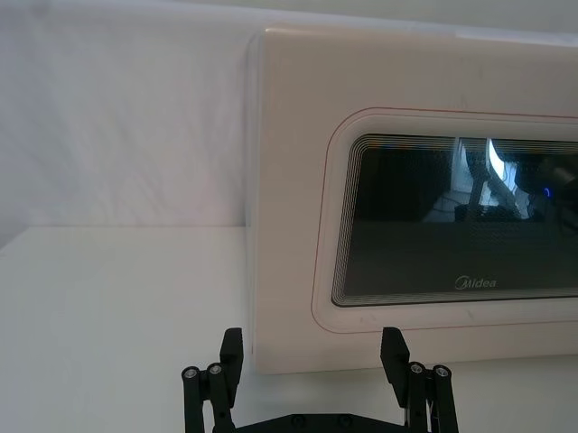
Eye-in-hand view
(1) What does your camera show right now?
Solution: A white Midea appliance that looks like a microwave, with a dark window, sits on a white surface in front of a pale backdrop, with my black gripper fingers at the bottom.
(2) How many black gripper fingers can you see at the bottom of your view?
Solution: Two gripper fingers
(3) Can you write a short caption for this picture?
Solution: A robot gripper faces a white Midea appliance on a white surface.
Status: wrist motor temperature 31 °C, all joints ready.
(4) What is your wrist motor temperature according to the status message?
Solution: 31 °C
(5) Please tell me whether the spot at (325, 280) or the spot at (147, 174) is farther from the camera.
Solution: Comparing the spot at (325, 280) with the spot at (147, 174), the object at greater depth is the spot at (147, 174).
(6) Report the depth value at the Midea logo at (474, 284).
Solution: From the viewpoint of this photo, the Midea logo at (474, 284) is 27.4 centimeters away.
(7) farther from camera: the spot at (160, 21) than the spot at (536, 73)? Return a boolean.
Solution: True
